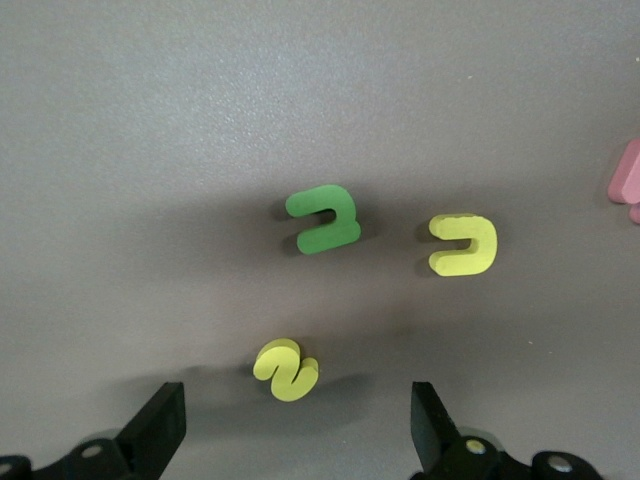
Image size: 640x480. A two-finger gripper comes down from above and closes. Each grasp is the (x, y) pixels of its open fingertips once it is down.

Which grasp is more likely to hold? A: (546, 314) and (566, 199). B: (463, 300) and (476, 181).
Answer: B

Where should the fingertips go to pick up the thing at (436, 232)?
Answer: [[403, 245], [518, 239]]

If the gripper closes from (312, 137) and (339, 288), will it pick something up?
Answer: Yes

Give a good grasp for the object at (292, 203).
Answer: [[265, 235], [381, 198]]

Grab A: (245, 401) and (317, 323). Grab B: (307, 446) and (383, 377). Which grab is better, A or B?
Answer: A

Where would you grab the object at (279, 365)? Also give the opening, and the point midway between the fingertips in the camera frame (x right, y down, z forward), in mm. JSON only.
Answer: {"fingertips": [[250, 401], [322, 332]], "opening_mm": 42, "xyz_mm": [-15, 50, 158]}

